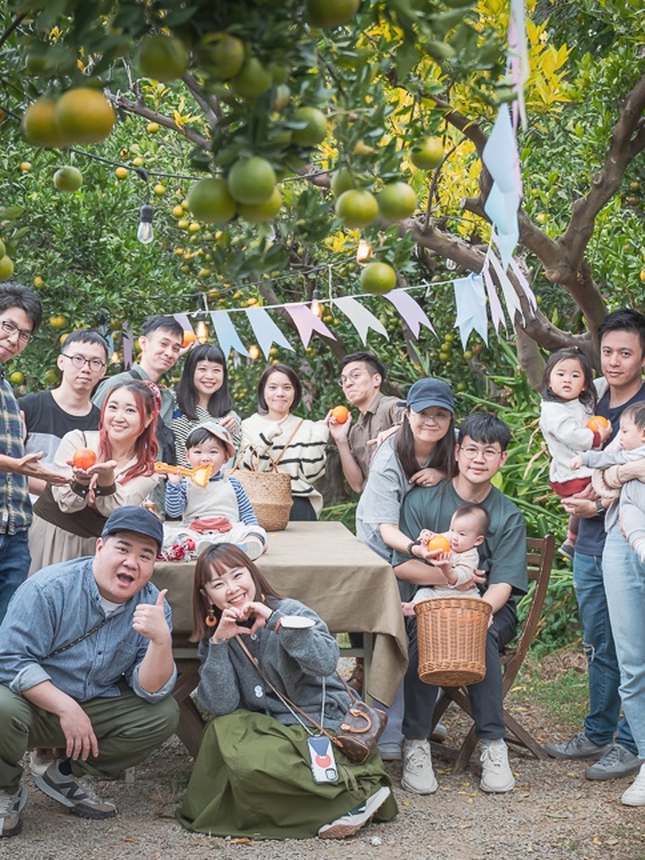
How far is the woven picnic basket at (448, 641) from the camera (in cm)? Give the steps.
Edge pixels: (453, 596), (453, 687)
Physical span: about 32.6 cm
Apparent span = 687 - 596 = 91 px
Focal length: about 1170 px
Distance = focal length * physical span / apparent span = 1170 * 32.6 / 91 = 419.1 cm
